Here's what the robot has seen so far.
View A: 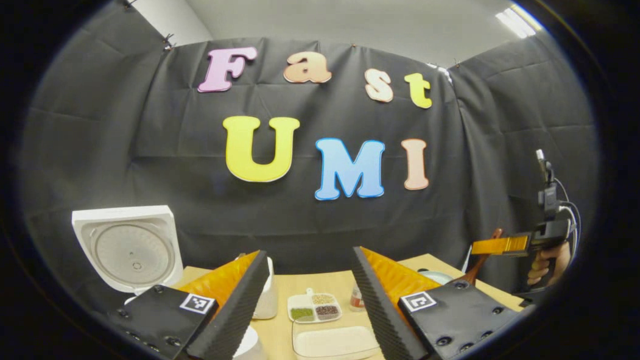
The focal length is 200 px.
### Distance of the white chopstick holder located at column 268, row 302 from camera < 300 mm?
nope

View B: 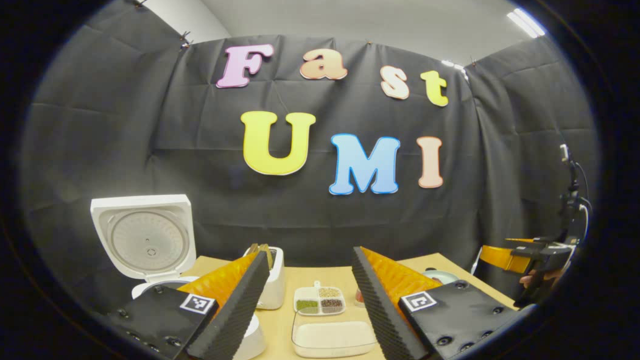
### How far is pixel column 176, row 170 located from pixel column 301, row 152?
664 mm

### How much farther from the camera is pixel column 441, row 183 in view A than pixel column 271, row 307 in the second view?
496 mm

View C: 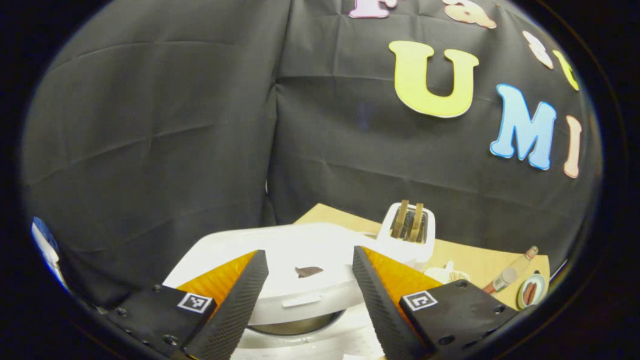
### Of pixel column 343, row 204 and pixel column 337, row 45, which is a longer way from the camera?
pixel column 343, row 204

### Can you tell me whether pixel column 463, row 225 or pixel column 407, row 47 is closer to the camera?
pixel column 407, row 47

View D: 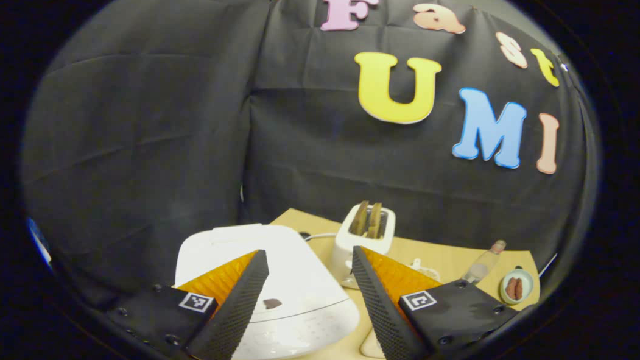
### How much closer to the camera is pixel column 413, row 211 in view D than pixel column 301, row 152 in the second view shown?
151 mm

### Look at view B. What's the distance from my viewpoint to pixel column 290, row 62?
873 mm

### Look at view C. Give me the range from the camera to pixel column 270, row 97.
779 mm

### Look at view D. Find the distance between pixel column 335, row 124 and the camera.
756 mm

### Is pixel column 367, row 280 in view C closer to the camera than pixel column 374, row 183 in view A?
yep

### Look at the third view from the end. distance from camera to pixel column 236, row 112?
855 mm

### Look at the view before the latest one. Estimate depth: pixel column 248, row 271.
112 mm

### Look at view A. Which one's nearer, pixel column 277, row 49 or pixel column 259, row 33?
pixel column 277, row 49

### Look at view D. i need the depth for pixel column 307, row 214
919 mm

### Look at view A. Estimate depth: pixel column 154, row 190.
711 mm

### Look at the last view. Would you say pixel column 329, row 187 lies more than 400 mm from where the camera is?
yep

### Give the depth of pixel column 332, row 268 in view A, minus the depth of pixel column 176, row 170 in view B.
151 mm

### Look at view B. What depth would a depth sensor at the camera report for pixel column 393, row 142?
933 mm

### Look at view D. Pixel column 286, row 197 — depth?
954 mm

